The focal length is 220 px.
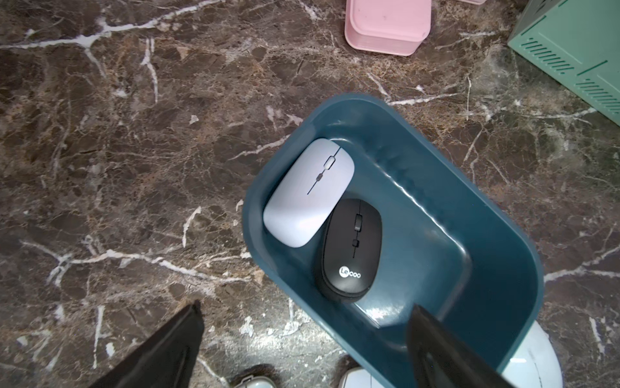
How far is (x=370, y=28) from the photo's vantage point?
0.23 metres

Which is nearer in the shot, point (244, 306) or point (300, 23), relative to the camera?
point (244, 306)

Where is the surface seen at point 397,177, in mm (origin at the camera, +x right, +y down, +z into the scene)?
(104, -16, 239)

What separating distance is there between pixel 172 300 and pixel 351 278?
0.595ft

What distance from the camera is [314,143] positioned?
0.23 m

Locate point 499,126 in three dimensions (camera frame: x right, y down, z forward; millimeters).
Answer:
(235, -75, 258)

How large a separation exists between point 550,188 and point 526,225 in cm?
5.3

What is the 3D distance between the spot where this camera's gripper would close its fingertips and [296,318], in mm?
151

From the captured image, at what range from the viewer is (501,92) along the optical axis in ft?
0.86

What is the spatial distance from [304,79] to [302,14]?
0.07 m

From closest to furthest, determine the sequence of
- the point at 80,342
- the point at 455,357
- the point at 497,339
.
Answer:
the point at 455,357
the point at 497,339
the point at 80,342

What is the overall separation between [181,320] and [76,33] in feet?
1.09

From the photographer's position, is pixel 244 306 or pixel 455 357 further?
pixel 244 306

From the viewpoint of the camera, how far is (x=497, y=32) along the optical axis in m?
0.27

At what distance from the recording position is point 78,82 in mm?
233

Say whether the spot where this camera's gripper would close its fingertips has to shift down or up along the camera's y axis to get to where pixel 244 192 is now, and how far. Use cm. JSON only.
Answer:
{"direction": "up", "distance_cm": 5.2}

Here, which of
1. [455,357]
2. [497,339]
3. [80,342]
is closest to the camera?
[455,357]

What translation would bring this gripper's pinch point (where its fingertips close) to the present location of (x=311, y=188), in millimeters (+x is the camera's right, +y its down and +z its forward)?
(8, -55, 118)

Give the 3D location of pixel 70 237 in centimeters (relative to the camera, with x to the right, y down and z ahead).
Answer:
(-23.6, 4.2, 22.0)

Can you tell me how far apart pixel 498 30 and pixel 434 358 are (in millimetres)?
366

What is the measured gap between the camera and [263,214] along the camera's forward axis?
213 millimetres

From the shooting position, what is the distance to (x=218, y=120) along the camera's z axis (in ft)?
0.79

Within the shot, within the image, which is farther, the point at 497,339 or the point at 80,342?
the point at 80,342

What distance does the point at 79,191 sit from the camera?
22.4 centimetres

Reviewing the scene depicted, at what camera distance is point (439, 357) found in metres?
0.08

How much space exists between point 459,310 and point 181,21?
0.43 m

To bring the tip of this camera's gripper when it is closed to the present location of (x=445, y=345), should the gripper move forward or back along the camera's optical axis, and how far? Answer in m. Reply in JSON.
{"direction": "back", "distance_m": 0.021}
